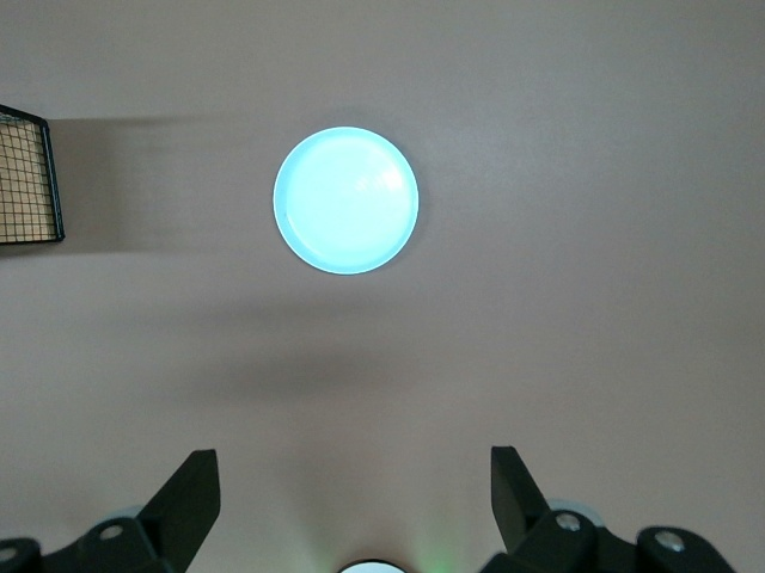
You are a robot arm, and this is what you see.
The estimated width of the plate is 0.189 m.
